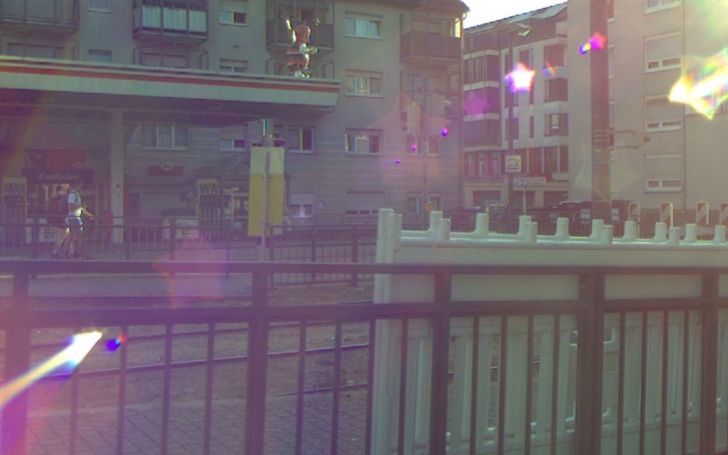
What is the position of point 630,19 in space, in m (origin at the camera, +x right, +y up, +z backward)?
(12.78, 9.64, -40.72)

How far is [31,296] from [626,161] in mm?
35347

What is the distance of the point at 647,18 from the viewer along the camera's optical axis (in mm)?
39921

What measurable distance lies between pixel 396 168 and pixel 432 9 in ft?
28.5

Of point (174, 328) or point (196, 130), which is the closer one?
point (174, 328)

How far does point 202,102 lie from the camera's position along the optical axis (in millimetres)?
29675

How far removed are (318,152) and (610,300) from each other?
40.0m

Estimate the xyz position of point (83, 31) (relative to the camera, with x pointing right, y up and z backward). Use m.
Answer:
(-12.46, 8.33, -36.89)

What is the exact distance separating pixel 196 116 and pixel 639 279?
34.8 m

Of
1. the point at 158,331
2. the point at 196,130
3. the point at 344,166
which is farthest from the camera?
the point at 344,166

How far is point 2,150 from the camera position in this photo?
35.4 metres

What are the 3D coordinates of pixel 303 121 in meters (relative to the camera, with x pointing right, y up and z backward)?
(-3.09, 5.16, -42.86)

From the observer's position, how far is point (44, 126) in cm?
3495

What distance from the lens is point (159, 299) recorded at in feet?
36.5

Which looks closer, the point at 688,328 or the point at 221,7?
the point at 688,328

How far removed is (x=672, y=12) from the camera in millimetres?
38803

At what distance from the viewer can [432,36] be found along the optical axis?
44769mm

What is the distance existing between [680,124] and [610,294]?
3783 cm

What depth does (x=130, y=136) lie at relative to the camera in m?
38.2

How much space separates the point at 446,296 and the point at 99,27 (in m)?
37.4

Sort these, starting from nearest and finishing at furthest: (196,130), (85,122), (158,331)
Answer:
1. (158,331)
2. (85,122)
3. (196,130)

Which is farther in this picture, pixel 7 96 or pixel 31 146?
pixel 31 146

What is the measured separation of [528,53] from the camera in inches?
3059
